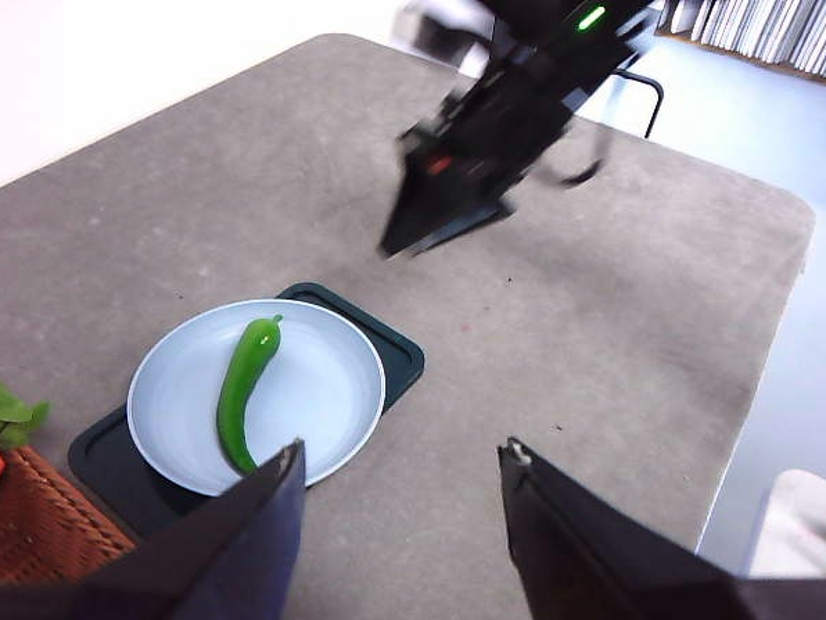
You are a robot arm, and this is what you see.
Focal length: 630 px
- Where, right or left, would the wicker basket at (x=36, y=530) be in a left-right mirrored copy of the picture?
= right
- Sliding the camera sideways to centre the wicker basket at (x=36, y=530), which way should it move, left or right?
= left
